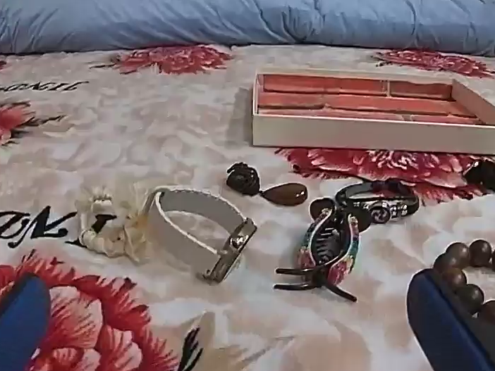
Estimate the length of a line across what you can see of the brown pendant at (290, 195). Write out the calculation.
Real span ≈ 3.9 cm
Opposite edges: (261, 195), (307, 195)
Apparent span = 307 - 261 = 46 px
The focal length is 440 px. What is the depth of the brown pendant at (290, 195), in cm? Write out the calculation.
Distance from the camera = focal length × real span / apparent span = 440 × 3.9 / 46 = 37.3 cm
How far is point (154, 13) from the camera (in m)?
1.020
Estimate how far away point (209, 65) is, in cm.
85.6
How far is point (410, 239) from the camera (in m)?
0.307
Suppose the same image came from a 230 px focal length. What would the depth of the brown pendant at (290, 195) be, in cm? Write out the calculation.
Distance from the camera = focal length × real span / apparent span = 230 × 3.9 / 46 = 19.5 cm
